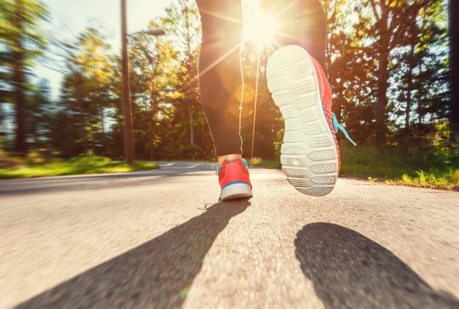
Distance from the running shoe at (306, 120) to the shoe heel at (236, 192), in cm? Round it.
20 cm
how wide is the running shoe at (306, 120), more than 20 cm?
No
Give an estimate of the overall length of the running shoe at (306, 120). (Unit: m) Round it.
0.30 m
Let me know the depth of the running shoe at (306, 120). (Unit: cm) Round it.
58 cm
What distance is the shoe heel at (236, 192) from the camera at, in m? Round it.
0.62 m
